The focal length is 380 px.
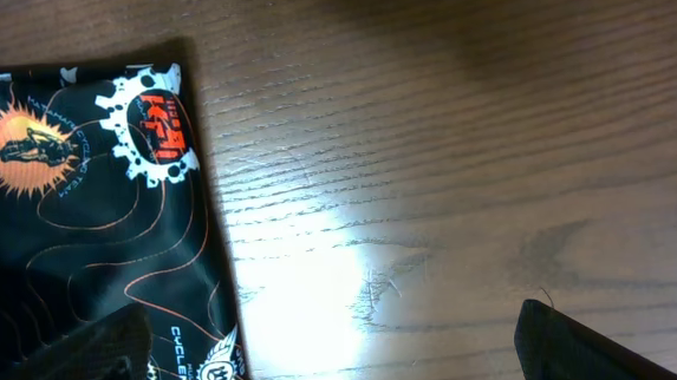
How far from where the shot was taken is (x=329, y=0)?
15.0 cm

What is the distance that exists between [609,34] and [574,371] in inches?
5.79

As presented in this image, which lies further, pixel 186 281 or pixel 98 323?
pixel 186 281

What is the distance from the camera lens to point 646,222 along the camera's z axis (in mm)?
193

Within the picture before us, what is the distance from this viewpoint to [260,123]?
165 mm

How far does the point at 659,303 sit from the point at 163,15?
28.3 centimetres

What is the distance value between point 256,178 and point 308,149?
0.027m

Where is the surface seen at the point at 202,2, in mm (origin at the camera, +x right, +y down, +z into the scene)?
(-53, -73, 147)

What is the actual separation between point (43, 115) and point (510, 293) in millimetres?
230

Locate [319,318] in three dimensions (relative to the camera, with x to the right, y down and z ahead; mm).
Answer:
(-10, 68, 201)

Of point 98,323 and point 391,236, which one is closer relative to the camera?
point 98,323

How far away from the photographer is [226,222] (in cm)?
18.0

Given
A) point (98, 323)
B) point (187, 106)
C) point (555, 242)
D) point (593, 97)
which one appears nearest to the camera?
point (98, 323)

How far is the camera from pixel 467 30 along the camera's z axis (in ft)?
0.514

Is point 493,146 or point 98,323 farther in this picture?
point 493,146

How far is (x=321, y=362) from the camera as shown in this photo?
21.2cm

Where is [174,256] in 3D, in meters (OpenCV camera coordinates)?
(-0.071, 0.029, 0.164)

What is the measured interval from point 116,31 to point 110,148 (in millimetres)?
46

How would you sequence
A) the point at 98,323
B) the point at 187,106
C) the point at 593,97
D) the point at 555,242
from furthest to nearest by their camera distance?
1. the point at 555,242
2. the point at 593,97
3. the point at 187,106
4. the point at 98,323

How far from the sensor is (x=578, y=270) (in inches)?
7.89

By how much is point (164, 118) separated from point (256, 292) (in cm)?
9.7

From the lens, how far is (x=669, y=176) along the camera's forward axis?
185mm

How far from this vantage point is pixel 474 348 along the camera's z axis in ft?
0.704
